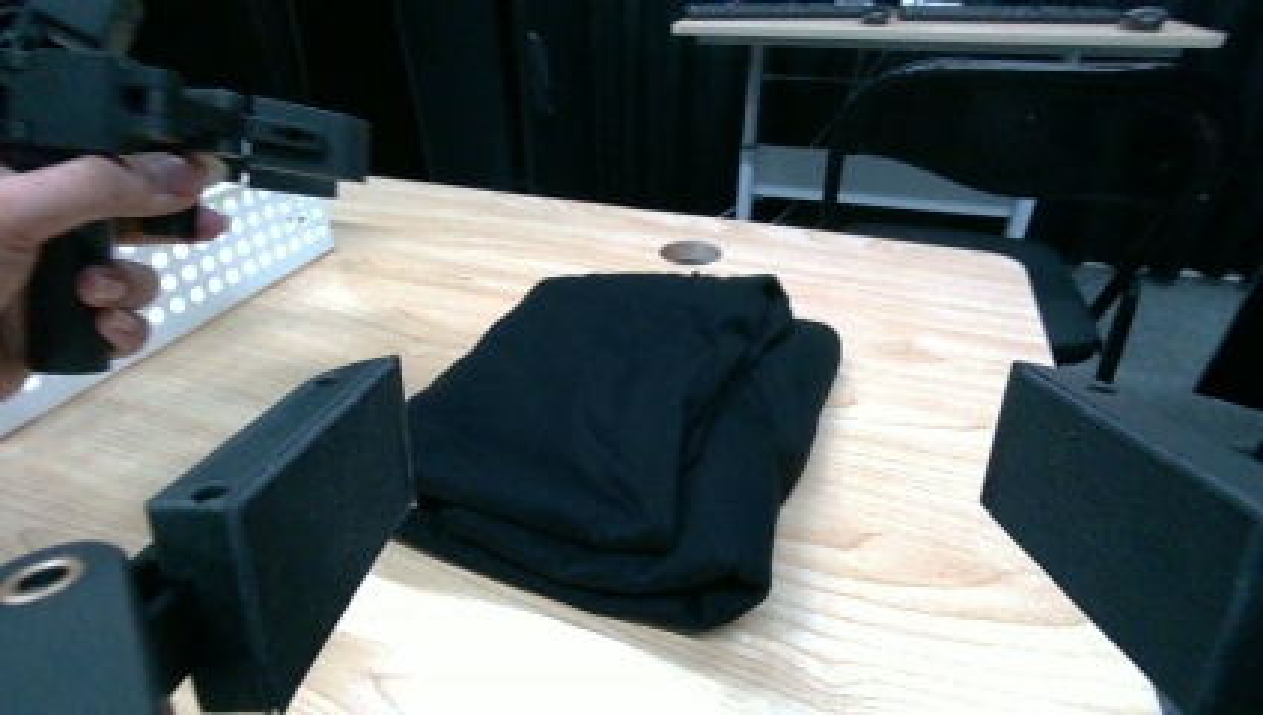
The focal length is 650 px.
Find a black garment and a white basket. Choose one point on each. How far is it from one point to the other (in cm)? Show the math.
Black garment: at (615, 424), depth ≈ 28.6 cm
White basket: at (278, 236), depth ≈ 47.2 cm
Difference across the image ≈ 27.8 cm
Depth difference = 47.2 - 28.6 = 18.6 cm
Total distance = √(difference across the image² + depth difference²) = √(27.8² + 18.6²) = 33.4 cm
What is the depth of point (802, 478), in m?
0.298
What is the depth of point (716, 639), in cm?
22.9
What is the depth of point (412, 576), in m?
0.254
